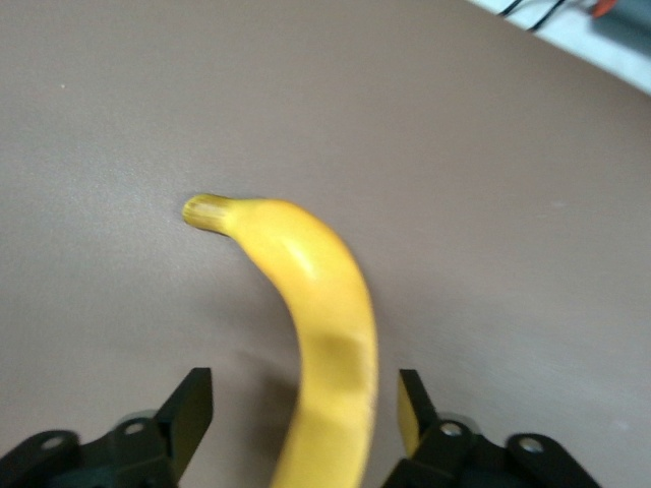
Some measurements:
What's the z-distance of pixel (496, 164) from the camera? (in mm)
222 millimetres
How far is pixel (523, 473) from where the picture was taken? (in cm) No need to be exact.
9 centimetres
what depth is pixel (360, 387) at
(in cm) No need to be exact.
18 centimetres
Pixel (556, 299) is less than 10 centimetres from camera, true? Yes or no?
no
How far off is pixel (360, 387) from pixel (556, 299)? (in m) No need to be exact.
0.13 metres
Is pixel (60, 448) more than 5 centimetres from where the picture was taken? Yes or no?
yes
